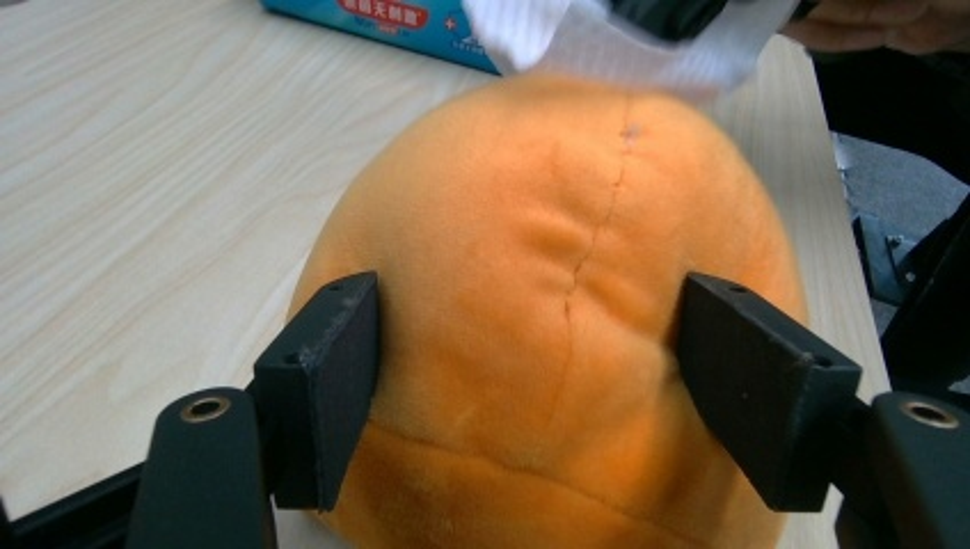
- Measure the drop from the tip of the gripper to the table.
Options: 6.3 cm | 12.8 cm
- 6.3 cm
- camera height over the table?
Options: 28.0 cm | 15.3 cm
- 15.3 cm
